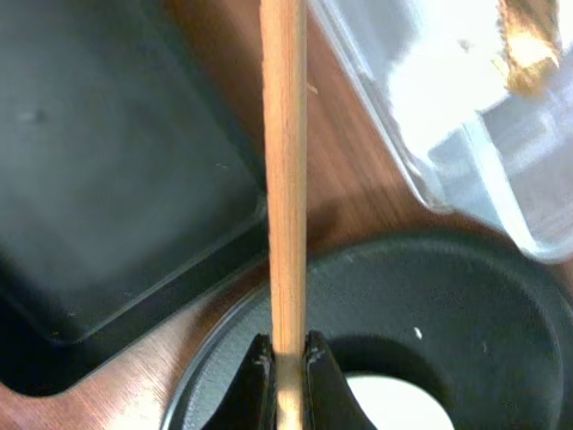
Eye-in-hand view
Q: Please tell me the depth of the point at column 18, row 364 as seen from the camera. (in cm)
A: Approximately 22.9 cm.
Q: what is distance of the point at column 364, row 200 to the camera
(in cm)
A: About 27.2 cm.
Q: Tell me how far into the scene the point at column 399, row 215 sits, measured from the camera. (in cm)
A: Somewhere near 27.9 cm.
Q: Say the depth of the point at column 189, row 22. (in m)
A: Roughly 0.229 m.
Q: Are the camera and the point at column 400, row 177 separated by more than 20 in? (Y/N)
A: N
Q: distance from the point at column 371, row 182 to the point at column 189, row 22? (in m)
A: Looks like 0.154 m.
